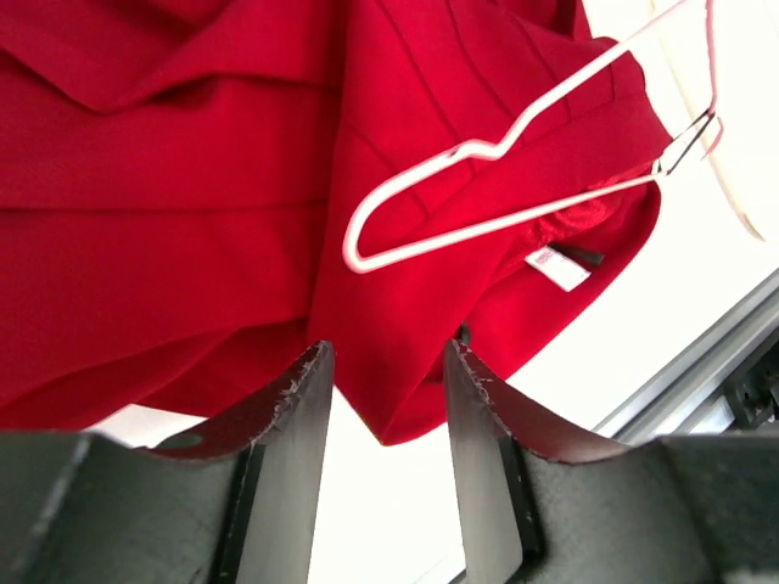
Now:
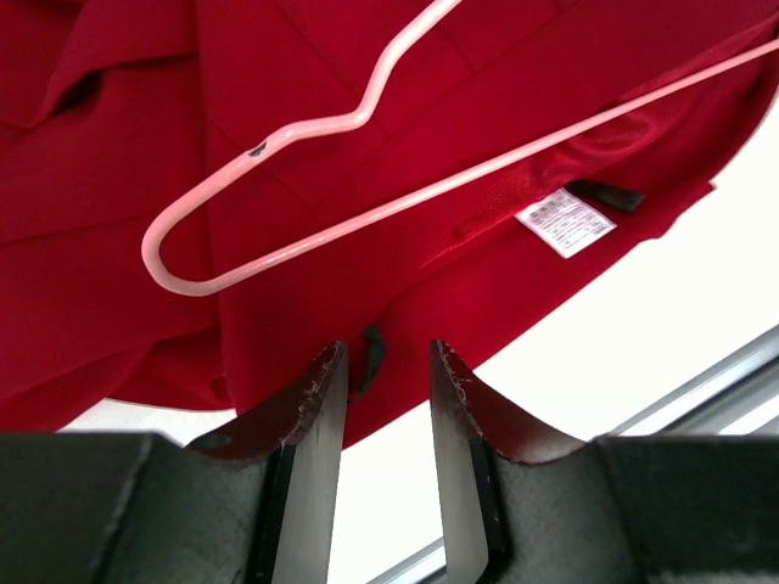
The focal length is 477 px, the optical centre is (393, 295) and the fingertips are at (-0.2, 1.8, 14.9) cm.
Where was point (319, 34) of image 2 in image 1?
[439, 92]
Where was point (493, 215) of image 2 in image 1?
[515, 255]
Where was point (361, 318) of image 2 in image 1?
[447, 324]
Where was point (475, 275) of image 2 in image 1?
[508, 297]
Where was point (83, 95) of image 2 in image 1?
[180, 93]
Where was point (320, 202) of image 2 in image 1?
[433, 213]
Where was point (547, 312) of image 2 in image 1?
[556, 333]
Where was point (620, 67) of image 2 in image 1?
[591, 166]
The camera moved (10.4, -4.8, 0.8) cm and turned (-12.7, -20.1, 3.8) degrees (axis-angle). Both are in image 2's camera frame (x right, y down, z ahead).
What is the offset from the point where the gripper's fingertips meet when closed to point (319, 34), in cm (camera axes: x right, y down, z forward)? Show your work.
Same point in image 1: (439, 92)
Lens distortion: small
Corrected for the turn = (439, 92) rotated by (12.7, 20.1, -3.8) degrees = (621, -91)
Disparity in x = 621 − 319 = 302 px
Pixels from centre = 621 − 393 = 228 px
Depth = (focal length × move right − pixels from centre × move ahead) / disparity = (477 × 10.4 − 228 × 0.8) / 302 = (4960.8 − 182.4) / 302 = 4778.4 / 302 = 15.8 cm
Right of the camera = (x − centre x) × depth / focal length = (319 − 393) × 15.8 / 477 = -2.5 cm
Down from the camera = (y − centre y) × depth / focal length = (34 − 295) × 15.8 / 477 = -8.6 cm
Offset = (right, down, depth) − fingertips = (-2.5, -8.6, 15.8) − (-0.2, 1.8, 14.9) = (-2.3, -10.4, 0.9) cm
Would the fingertips close on that exact spot? no
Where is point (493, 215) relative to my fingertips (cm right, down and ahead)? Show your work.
Same point in image 1: (515, 255)
Lens distortion: small
Corrected for the turn = (515, 255) rotated by (12.7, 20.1, -3.8) degrees = (726, 109)
Disparity in x = 726 − 493 = 233 px
Pixels from centre = 726 − 393 = 333 px
Depth = (focal length × move right − pixels from centre × move ahead) / disparity = (477 × 10.4 − 333 × 0.8) / 233 = (4960.8 − 266.4) / 233 = 4694.4 / 233 = 20.1 cm
Right of the camera = (x − centre x) × depth / focal length = (493 − 393) × 20.1 / 477 = 4.2 cm
Down from the camera = (y − centre y) × depth / focal length = (215 − 295) × 20.1 / 477 = -3.4 cm
Offset = (right, down, depth) − fingertips = (4.2, -3.4, 20.1) − (-0.2, 1.8, 14.9) = (4.4, -5.2, 5.2) cm
Would the fingertips close on that exact spot? no
